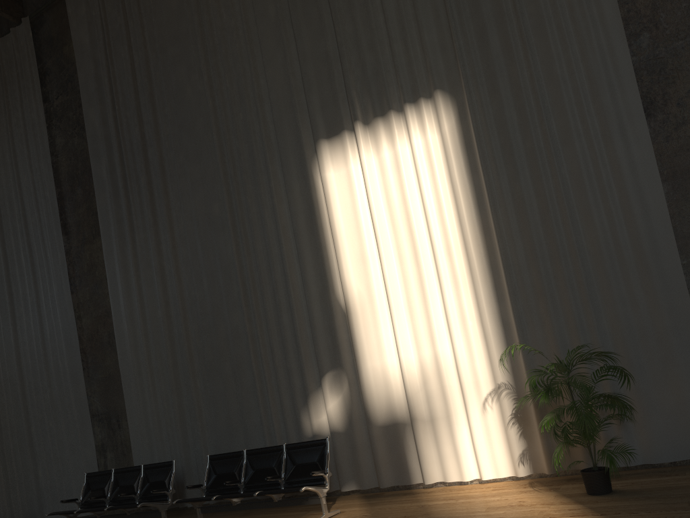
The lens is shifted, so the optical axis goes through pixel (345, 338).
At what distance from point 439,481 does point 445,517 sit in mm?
1388

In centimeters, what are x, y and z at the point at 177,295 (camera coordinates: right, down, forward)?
(-243, -63, 860)

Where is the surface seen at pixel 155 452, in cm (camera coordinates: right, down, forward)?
(-290, 172, 904)

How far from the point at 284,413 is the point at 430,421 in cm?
202

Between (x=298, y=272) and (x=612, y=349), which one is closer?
(x=612, y=349)

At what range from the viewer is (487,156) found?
255 inches

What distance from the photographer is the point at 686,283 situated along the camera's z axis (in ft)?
18.7

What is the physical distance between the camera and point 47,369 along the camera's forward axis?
33.2ft

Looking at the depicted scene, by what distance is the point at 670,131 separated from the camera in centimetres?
576

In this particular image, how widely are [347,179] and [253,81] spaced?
2026 millimetres

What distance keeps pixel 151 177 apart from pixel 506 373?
6.04 meters

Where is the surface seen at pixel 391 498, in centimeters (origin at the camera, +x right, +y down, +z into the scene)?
(53, 183, 683)

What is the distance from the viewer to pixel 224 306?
27.1ft

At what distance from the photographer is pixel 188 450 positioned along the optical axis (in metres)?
8.64

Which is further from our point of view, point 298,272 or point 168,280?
point 168,280

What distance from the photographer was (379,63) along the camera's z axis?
277 inches

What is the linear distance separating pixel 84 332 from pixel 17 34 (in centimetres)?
545

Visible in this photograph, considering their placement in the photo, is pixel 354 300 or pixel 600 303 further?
pixel 354 300

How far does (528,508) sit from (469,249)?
2812 mm

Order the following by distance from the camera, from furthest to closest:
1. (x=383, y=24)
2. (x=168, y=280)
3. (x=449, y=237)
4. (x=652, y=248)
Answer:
(x=168, y=280) → (x=383, y=24) → (x=449, y=237) → (x=652, y=248)

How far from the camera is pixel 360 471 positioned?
7.22m

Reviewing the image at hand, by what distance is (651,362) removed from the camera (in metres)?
5.74

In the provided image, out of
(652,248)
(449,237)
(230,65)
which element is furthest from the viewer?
(230,65)
